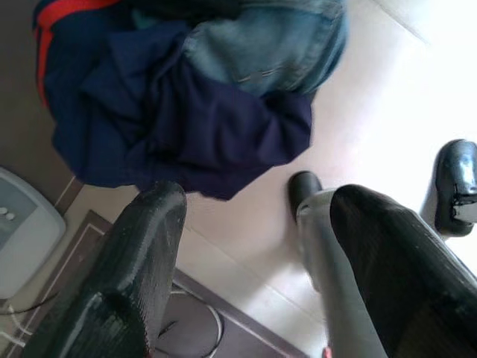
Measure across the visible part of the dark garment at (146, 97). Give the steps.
Actual size ≈ 29.3 cm
Edges: (38, 86), (310, 115)
Apparent size = √((310 − 38)² + (115 − 86)²) = 274 px
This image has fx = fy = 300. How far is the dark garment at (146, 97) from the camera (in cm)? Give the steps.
Depth = focal length × actual size ÷ apparent size = 300 × 29.3 ÷ 274 = 32.1 cm
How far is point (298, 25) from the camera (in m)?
0.271
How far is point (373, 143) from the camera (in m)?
0.601
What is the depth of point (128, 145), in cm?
31.2
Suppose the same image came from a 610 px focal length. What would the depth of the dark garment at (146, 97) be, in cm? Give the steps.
Depth = focal length × actual size ÷ apparent size = 610 × 29.3 ÷ 274 = 65.2 cm
